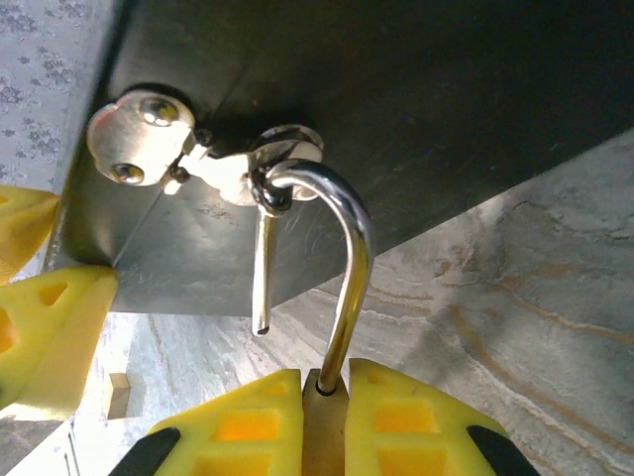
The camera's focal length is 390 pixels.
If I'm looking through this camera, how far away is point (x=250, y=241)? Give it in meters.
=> 0.097
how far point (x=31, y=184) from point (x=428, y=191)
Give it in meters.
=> 0.684
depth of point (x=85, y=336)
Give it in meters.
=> 0.094
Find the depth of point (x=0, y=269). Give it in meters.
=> 0.102
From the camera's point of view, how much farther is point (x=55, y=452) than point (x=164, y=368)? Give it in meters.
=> 0.300
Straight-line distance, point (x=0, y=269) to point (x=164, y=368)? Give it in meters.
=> 0.193
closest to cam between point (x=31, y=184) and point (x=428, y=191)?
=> point (x=428, y=191)
